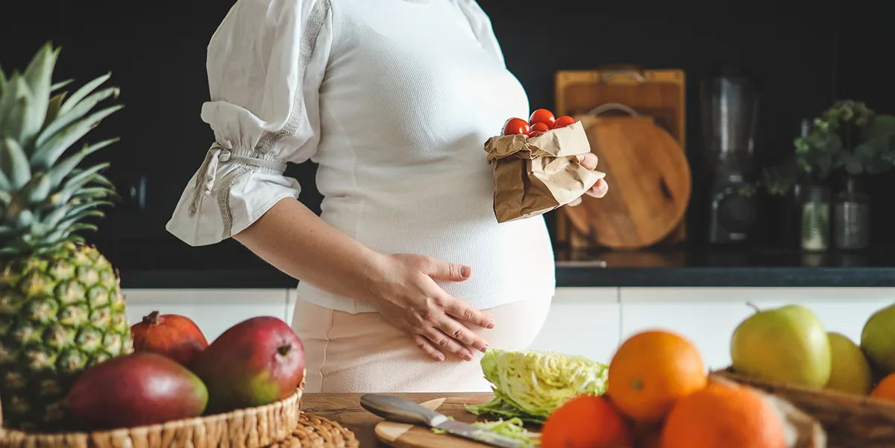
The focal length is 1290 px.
**Using depth, how far is the spot at (237, 123) from the mango at (135, 393)? [feet] Roughly is fine. Answer in JSON.**
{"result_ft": 2}

**I need the actual distance from the brown paper bag at (538, 171) to the orange at (654, 373), not the on-screen one. [feet] Roughly is fine. Answer in JSON.**
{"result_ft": 2}

**Between the green apple at (782, 346) and the shredded cabbage at (537, 382), how far is it? [feet] Roughly is fine. Answer in JSON.**
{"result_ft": 1}

**Which object has the greater depth, the pomegranate at (168, 337) or the brown paper bag at (538, 171)? Answer in JSON.**
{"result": "brown paper bag"}

**What's the distance from my viewpoint to the spot at (237, 123)? [feet] Roughly is fine. Answer in JSON.**
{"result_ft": 5}

